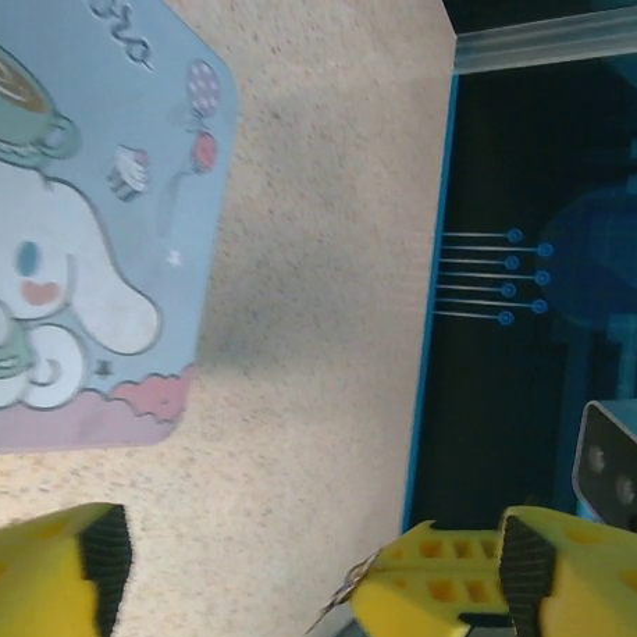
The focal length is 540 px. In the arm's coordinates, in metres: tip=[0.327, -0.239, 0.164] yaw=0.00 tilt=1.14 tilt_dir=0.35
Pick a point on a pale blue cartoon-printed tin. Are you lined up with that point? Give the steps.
Pale blue cartoon-printed tin: at (45, 142)
Going straight down, the gripper lands at: (17, 453)
Gap right in the picture ≈ 0.012 m
Gap up in the picture ≈ 0.073 m
Picture right, in the arm's axes = (cos(yaw), sin(yaw)) = (cos(0.00), sin(0.00)) = (1.000, 0.000)
Picture up, in the arm's axes = (-sin(yaw), cos(yaw)) = (0.000, 1.000)
Move = gap right × picture right + gap up × picture up = 0.012 × (1.000, 0.000) + 0.073 × (0.000, 1.000) = (0.012, 0.073) m
Target = tip + move = (0.327, -0.239) + (0.012, 0.073) = (0.339, -0.166) m
Distance to move = √(0.012² + 0.073²) = 0.074 m
Lined up (within 0.02 m)? 0.074 ≥ 0.02, so no
